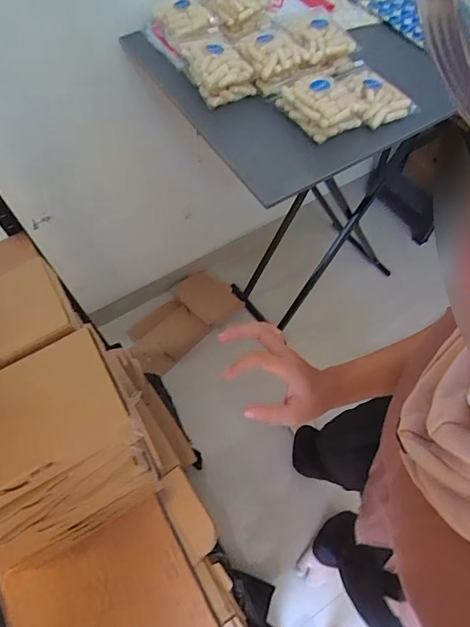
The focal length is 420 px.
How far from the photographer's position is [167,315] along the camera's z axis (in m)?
1.51

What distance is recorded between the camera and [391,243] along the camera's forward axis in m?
1.63

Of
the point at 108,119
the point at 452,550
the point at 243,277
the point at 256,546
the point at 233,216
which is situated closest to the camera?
the point at 452,550

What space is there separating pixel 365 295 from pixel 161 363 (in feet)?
2.72

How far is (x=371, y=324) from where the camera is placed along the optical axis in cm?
169.9

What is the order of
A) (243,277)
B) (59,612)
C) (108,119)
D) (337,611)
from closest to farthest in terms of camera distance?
(59,612), (108,119), (337,611), (243,277)

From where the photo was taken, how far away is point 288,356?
1.418 feet

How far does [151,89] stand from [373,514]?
938 mm

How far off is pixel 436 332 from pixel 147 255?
1.06 meters

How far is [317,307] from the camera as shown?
160.7 cm

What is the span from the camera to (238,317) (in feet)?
5.08

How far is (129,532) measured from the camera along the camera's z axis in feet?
1.89

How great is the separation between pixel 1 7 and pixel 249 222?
3.144 feet

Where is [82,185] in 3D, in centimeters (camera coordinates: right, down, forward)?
(-39.5, -33.2, 108.4)

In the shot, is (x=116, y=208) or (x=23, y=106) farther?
(x=116, y=208)

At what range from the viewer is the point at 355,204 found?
44.95 inches

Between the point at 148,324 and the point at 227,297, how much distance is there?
1.017 feet

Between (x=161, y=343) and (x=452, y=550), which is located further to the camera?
(x=161, y=343)

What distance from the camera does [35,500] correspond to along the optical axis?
0.36 m

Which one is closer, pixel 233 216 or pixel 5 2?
pixel 5 2

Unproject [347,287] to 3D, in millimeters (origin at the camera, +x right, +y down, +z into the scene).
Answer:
(432, -102, 1610)

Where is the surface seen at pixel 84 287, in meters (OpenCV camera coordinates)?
(-0.471, -0.083, 1.311)

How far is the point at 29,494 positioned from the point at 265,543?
2.23m
